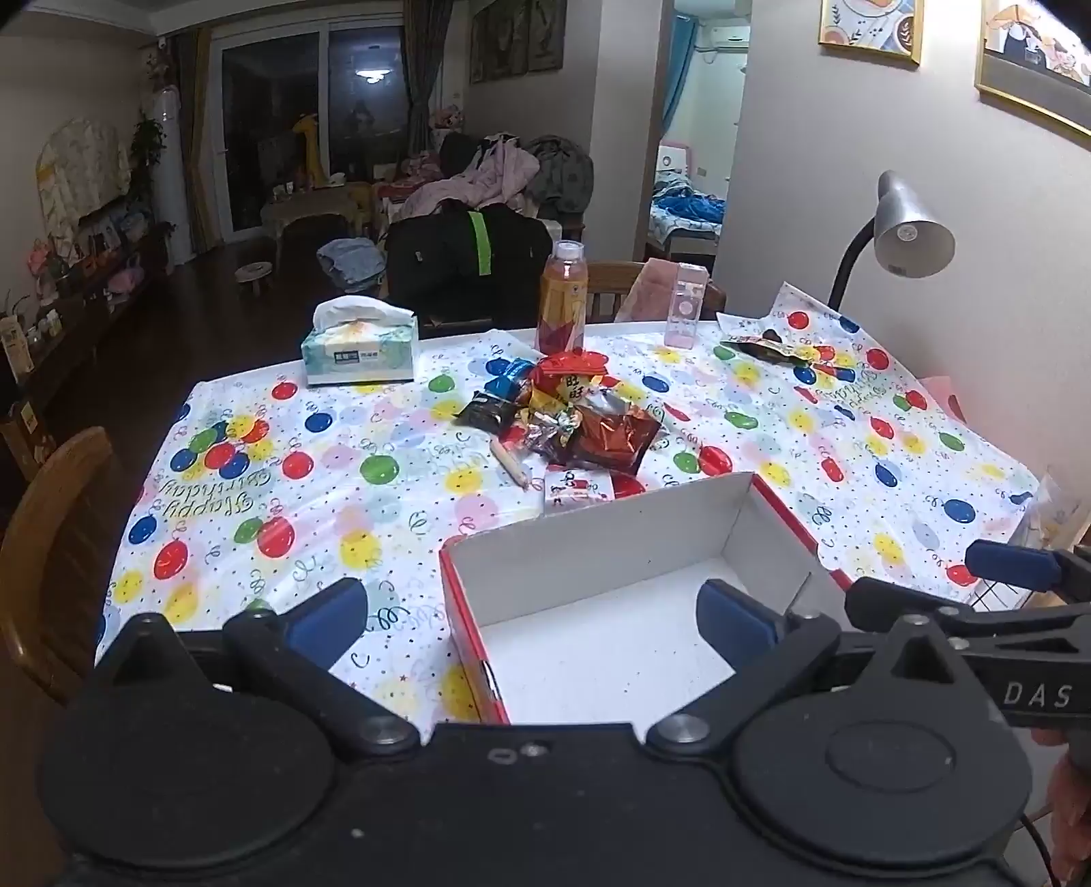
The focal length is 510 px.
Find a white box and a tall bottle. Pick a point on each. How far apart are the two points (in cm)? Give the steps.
White box: at (573, 623), depth ≈ 41.2 cm
Tall bottle: at (562, 309), depth ≈ 69.5 cm
Gap across the image ≈ 35.2 cm
Depth gap = 69.5 - 41.2 = 28.3 cm
Straight-line distance = √(gap across the image² + depth gap²) = √(35.2² + 28.3²) = 45.2 cm
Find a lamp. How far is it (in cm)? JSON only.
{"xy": [914, 244], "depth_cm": 55.9}
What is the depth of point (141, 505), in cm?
46.7
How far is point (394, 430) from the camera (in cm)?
60.8
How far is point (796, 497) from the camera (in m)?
0.550
